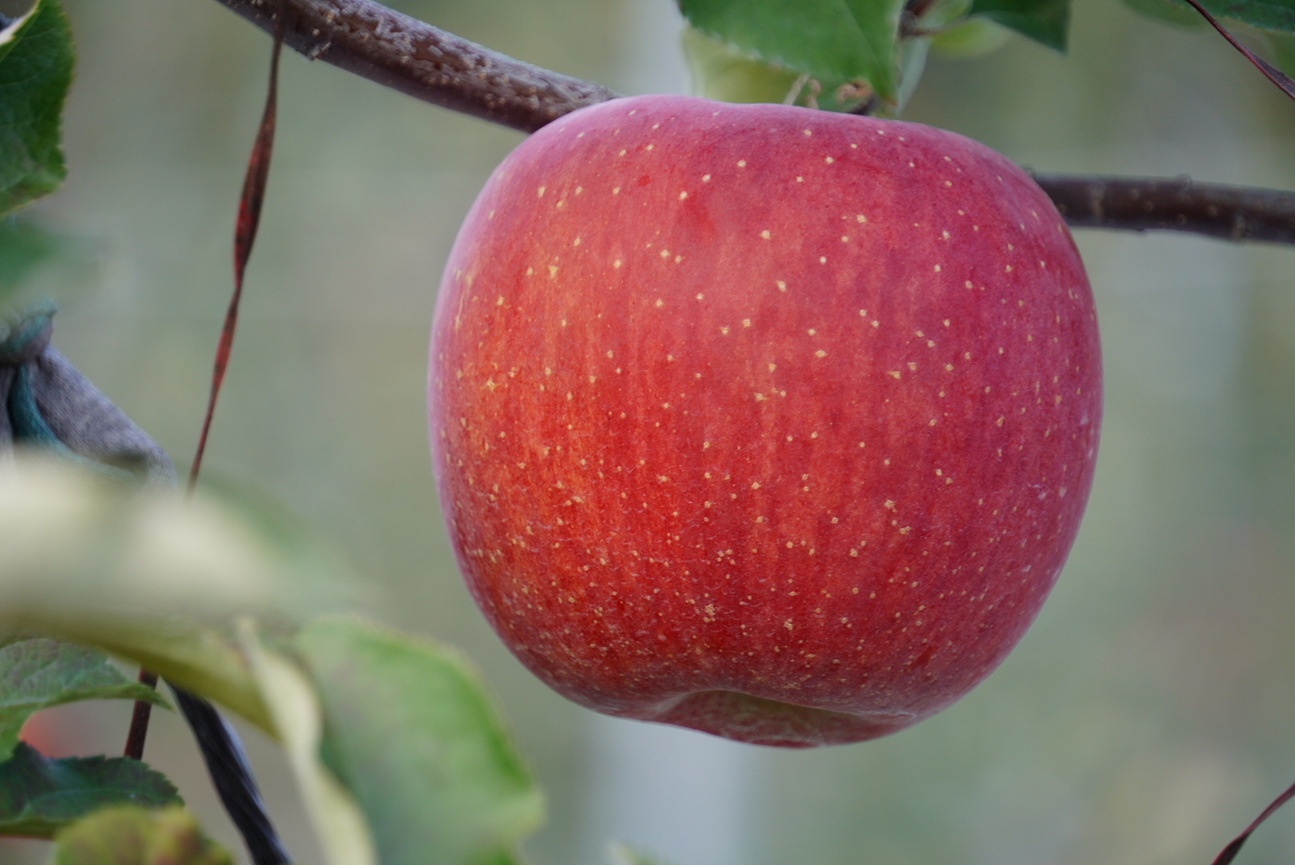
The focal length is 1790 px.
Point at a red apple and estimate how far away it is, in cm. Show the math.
Pixel: (760, 412)
Edges: (434, 334), (1087, 495)
Span in pixels = sqrt((1087 - 434)**2 + (495 - 334)**2) = 673 px
Real span ~ 8.5 cm
Distance = focal length * real span / span in pixels = 1790 * 8.5 / 673 = 22.6 cm
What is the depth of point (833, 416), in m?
0.218
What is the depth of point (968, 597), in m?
0.232
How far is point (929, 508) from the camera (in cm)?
22.3
